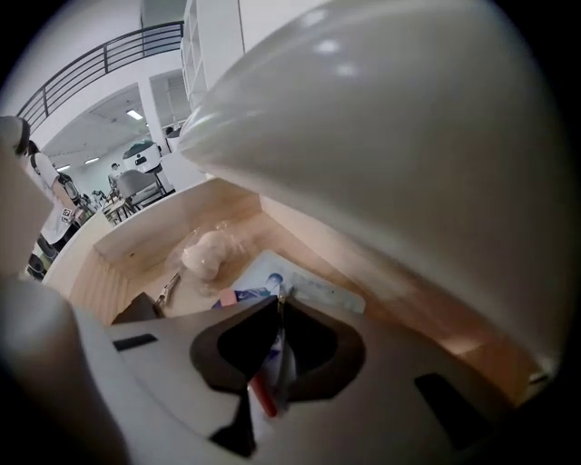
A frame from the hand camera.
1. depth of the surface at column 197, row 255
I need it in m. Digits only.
0.125
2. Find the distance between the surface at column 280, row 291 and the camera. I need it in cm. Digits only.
11.8
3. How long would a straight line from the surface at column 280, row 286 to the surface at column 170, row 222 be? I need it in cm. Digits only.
16.0
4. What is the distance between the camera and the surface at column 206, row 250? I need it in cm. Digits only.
13.1
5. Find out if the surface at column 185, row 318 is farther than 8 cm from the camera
No
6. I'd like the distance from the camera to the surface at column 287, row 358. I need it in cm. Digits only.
8.0
